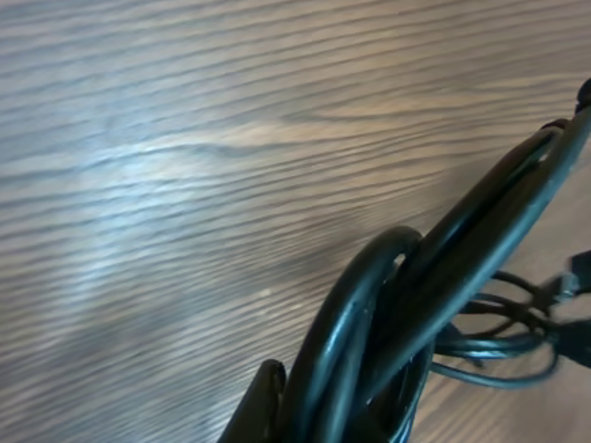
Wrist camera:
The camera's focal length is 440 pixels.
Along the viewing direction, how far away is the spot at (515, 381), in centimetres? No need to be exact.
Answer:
30 centimetres
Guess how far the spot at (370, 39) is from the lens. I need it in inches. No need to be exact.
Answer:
11 inches
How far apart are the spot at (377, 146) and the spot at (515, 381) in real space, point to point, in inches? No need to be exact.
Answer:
8 inches
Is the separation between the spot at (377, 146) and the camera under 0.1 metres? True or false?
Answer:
false
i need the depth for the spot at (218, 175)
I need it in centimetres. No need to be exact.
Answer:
22 centimetres
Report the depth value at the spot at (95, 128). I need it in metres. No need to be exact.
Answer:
0.19 metres
